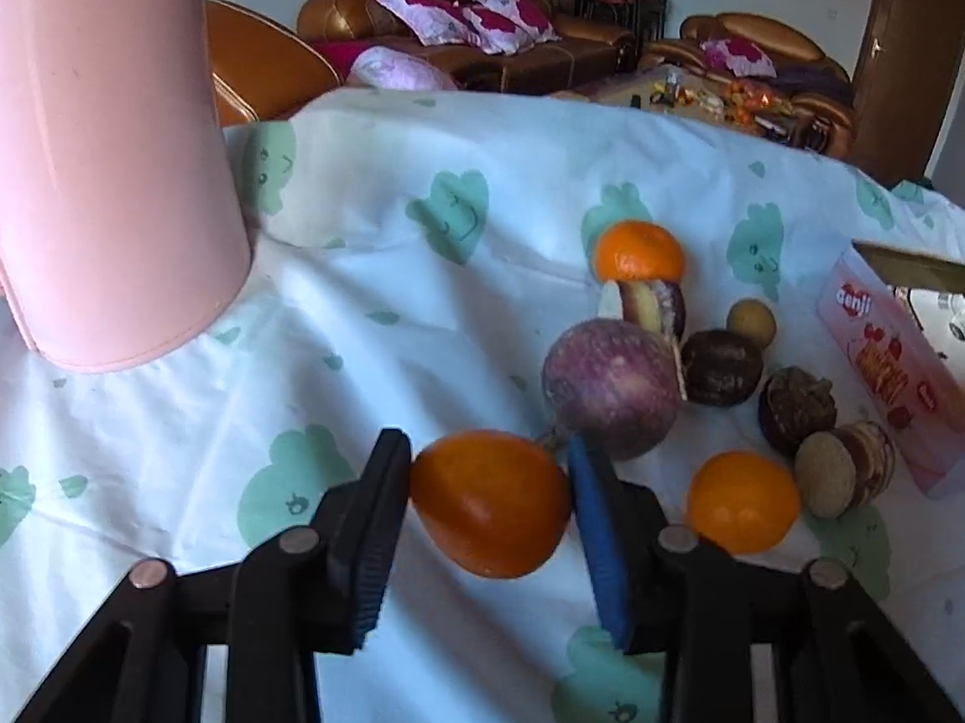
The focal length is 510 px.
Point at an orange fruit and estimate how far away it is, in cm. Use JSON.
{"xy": [491, 515], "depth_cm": 10.4}
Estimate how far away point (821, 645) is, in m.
0.049
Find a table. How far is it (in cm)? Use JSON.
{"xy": [418, 209], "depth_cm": 27.3}
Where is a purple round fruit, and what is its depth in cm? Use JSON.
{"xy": [611, 390], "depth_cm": 15.6}
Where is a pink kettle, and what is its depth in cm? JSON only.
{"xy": [75, 117], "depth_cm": 13.5}
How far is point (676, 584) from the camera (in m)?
0.071
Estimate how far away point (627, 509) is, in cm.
9.0
